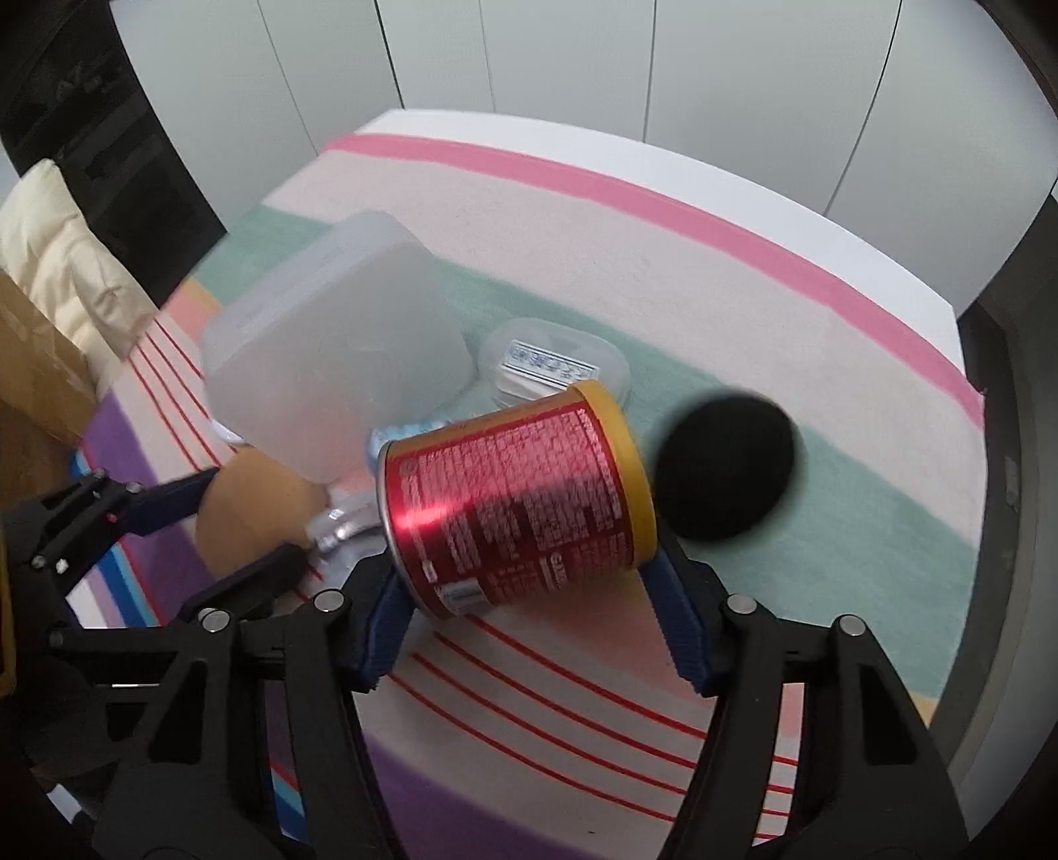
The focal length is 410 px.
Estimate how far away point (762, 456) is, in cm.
13.8
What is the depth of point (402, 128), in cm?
28.3
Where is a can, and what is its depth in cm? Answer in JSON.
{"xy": [527, 500], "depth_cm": 9.2}
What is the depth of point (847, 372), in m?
0.157
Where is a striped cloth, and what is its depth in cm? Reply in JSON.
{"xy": [545, 727], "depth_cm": 10.9}
